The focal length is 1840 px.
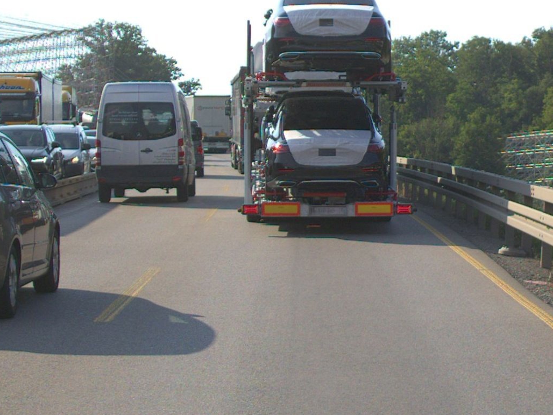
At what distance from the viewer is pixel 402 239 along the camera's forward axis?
26418 millimetres

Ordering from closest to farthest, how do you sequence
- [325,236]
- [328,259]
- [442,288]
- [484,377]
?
[484,377] → [442,288] → [328,259] → [325,236]

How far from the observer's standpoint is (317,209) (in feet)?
88.3

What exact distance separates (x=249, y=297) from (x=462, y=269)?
3.94m

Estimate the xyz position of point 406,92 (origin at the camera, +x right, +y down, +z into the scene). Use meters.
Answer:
(2.16, -1.90, 30.54)

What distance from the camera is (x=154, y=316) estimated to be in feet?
51.3

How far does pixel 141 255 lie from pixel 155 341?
364 inches

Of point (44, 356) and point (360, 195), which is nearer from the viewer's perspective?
point (44, 356)

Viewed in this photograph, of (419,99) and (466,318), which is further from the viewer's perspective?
(419,99)

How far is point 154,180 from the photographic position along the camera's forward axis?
39365 millimetres

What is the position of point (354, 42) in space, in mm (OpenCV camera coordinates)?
(1128, -2383, 26683)

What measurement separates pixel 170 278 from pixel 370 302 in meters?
3.17

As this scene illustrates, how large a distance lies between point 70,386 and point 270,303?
5646 mm

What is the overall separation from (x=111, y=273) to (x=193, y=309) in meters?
4.17

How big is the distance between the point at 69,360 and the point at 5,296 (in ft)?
5.67

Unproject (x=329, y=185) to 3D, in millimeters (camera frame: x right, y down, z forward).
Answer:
(778, -314, 26999)

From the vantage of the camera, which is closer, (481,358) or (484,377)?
(484,377)

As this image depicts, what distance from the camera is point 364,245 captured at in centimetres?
2500

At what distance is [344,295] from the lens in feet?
57.9

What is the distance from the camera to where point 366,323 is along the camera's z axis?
15.2 meters

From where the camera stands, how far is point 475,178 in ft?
112

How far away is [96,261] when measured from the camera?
22.0 m

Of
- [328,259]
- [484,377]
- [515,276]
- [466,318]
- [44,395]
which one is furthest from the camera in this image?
[328,259]
